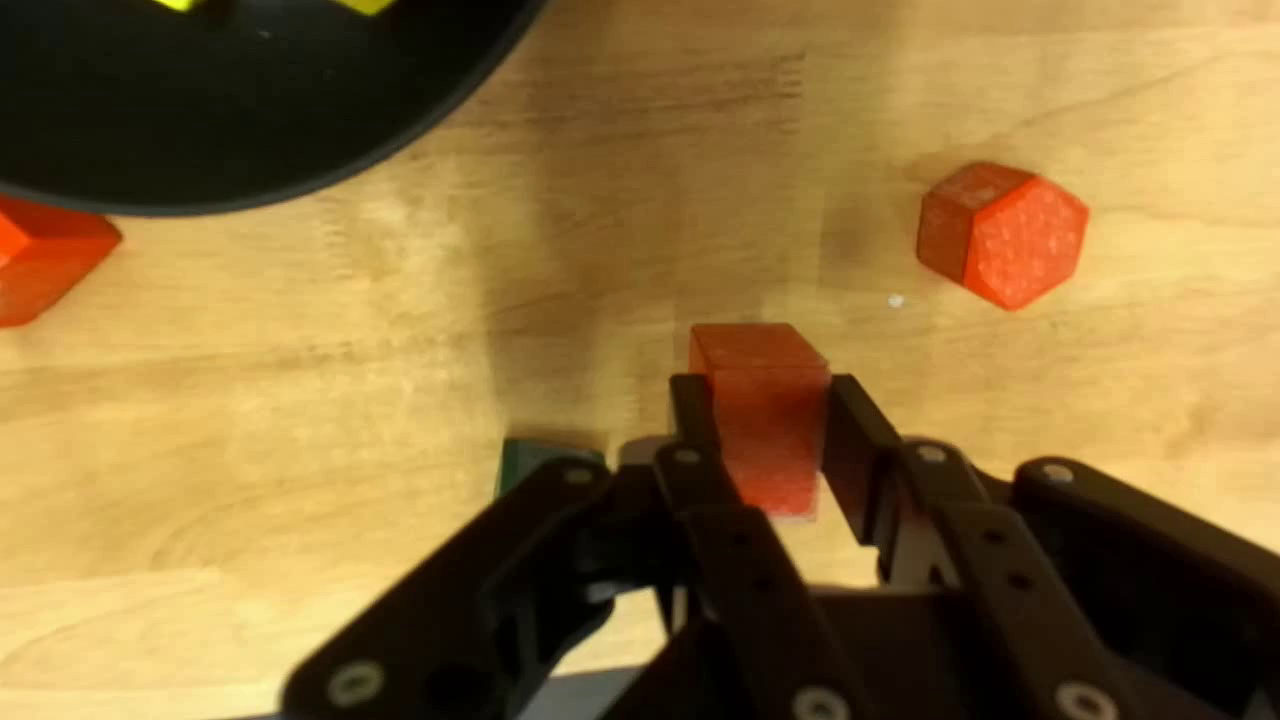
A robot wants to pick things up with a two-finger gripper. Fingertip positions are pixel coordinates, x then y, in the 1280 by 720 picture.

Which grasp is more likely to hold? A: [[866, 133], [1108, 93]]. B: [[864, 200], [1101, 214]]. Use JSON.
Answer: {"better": "B", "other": "misses"}

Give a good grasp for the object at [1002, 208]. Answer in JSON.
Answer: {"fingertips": [[931, 310], [1035, 135]]}

